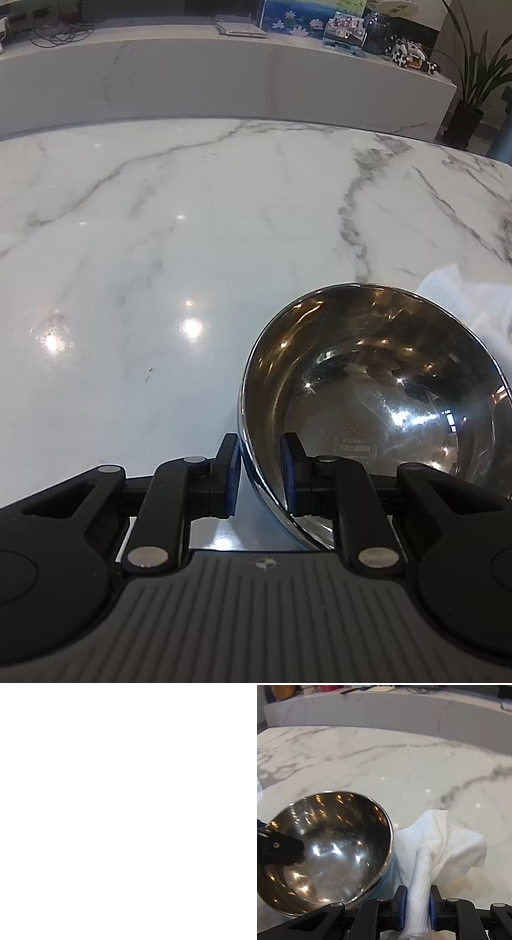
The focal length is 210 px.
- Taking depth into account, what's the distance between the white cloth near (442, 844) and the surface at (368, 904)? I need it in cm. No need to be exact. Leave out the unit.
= 8
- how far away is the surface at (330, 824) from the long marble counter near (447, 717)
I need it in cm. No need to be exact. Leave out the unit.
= 132
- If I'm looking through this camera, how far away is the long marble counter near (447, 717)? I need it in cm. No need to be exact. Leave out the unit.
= 126
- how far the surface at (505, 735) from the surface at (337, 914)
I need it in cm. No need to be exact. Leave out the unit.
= 139
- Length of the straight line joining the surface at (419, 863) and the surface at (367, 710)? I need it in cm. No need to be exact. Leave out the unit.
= 161
